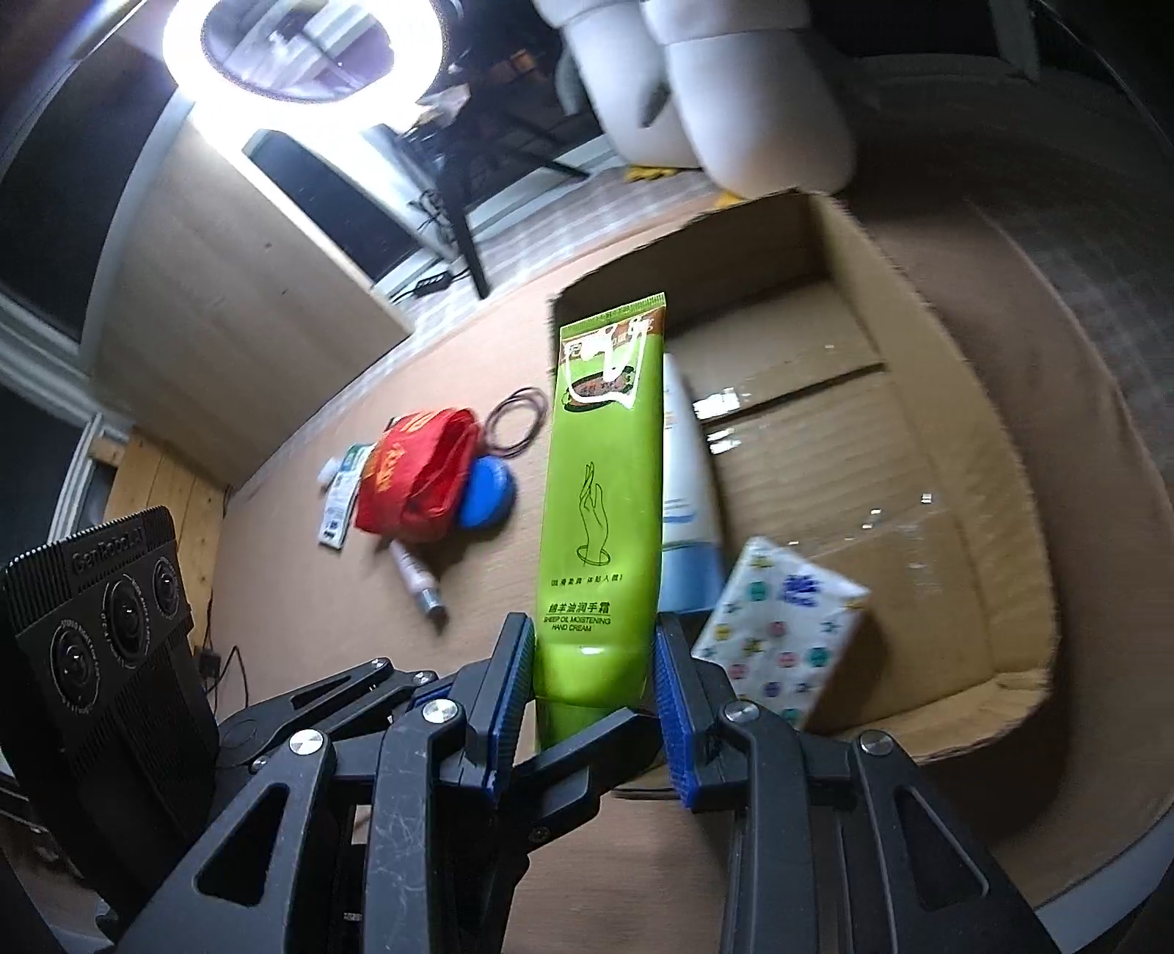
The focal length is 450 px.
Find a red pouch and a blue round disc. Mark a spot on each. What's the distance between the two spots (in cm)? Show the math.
Red pouch: at (419, 478), depth ≈ 28.5 cm
Blue round disc: at (485, 492), depth ≈ 28.9 cm
Difference across the image ≈ 4.6 cm
Depth difference = 28.9 - 28.5 = 0.4 cm
Distance = sqrt(difference across the image^2 + depth difference^2) = sqrt(4.6^2 + 0.4^2) = 4.6 cm
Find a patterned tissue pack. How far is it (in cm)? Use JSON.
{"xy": [778, 632], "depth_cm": 15.4}
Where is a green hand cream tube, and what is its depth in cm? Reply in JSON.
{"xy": [599, 500], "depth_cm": 12.8}
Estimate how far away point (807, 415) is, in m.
0.208
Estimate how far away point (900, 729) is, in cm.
13.2
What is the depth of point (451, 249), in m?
0.474
